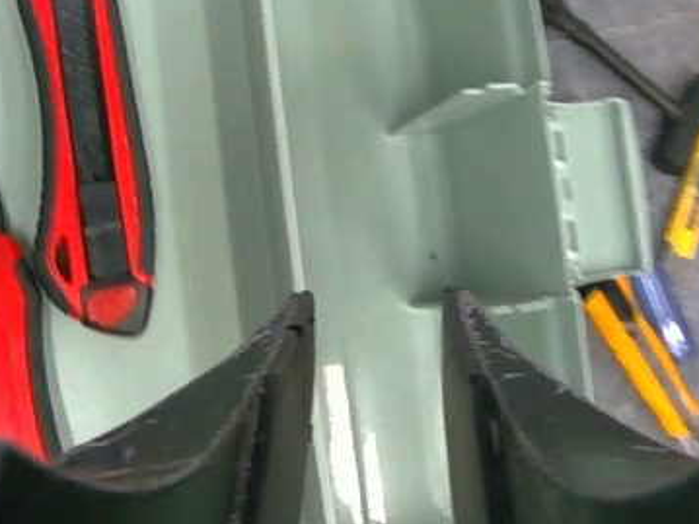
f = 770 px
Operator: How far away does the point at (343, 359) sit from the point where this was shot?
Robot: 429mm
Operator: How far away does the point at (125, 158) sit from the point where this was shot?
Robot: 266mm
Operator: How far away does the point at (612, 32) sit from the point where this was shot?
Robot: 493mm
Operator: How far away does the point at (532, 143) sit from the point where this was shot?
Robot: 357mm
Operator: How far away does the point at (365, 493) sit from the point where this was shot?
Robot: 431mm
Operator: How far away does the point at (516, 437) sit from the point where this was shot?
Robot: 82mm
